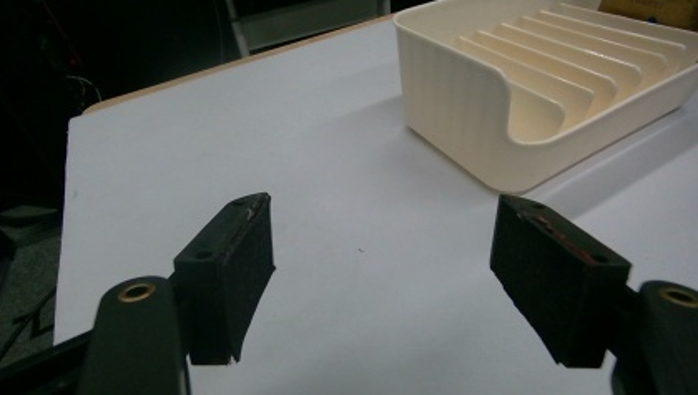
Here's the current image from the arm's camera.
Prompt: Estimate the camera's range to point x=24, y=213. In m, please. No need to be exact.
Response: It's roughly 1.30m from the lens.

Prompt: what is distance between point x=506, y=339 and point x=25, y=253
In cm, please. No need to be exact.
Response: I get 151cm.

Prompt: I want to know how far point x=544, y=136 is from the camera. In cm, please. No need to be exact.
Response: 23cm, roughly.

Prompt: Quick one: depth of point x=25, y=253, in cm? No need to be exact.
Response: Around 116cm.

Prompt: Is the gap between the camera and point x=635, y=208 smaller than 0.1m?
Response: no

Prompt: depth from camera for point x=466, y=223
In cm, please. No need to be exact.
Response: About 23cm from the camera.

